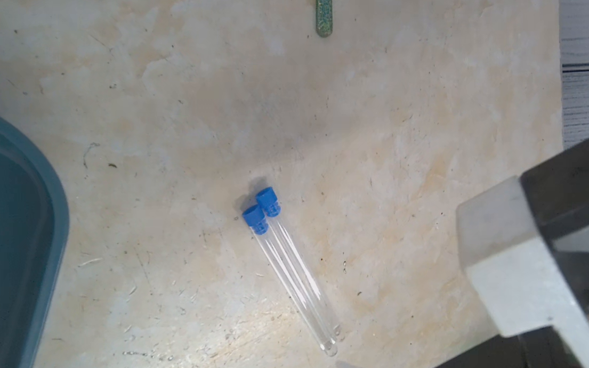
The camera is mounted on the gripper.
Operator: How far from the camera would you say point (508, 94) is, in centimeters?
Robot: 43 cm.
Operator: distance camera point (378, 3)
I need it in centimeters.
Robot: 34 cm.
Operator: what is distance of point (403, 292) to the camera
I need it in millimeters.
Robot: 376 mm.
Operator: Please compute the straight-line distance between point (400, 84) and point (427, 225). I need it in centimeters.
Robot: 14 cm.
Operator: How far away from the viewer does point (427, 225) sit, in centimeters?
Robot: 38 cm.
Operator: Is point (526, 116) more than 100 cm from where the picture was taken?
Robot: No.
